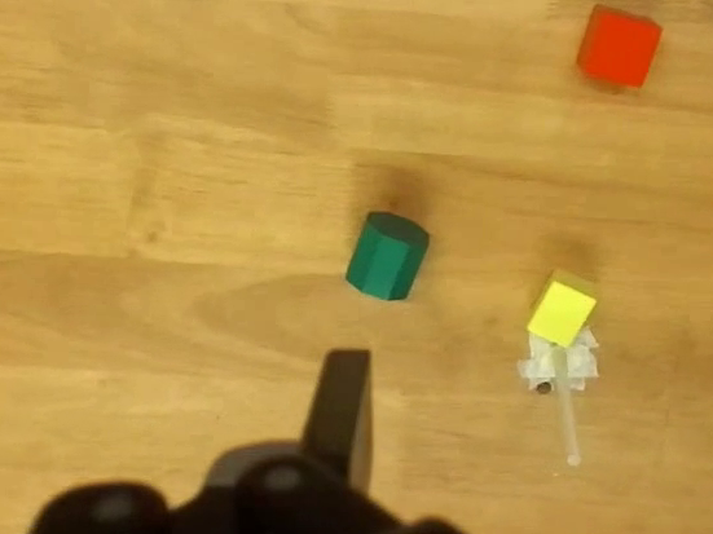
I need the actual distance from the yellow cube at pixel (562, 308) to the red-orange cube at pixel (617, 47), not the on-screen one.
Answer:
0.147 meters
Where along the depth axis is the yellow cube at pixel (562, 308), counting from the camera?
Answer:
0.529 meters
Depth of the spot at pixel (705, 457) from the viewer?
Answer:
0.594 meters
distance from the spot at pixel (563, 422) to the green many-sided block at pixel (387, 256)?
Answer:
0.171 meters
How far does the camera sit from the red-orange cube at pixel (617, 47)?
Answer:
0.475 meters
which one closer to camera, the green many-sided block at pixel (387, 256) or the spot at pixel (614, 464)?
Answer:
The green many-sided block at pixel (387, 256)
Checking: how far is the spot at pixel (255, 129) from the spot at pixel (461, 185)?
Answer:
0.119 meters
